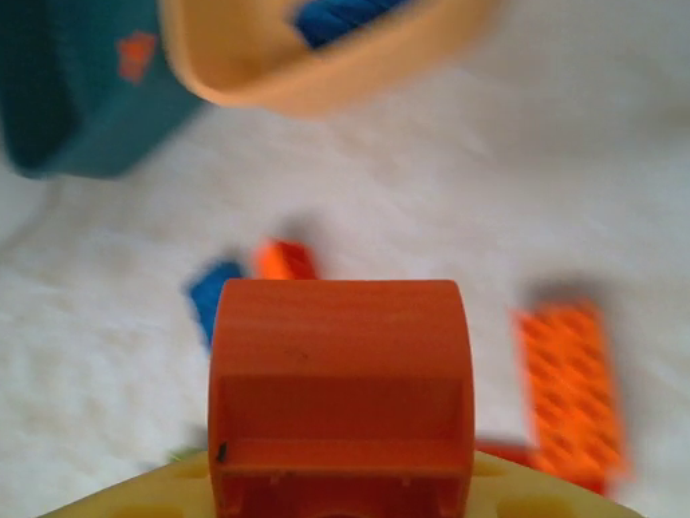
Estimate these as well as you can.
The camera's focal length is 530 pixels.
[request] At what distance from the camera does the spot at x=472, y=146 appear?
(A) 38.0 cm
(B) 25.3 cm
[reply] B
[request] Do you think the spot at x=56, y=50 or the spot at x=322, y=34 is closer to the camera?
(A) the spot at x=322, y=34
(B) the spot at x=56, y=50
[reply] A
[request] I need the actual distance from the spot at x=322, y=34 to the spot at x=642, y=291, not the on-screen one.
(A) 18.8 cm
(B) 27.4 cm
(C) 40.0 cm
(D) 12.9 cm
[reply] A
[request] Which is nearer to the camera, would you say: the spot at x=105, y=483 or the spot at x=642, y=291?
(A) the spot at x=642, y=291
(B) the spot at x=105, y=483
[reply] A
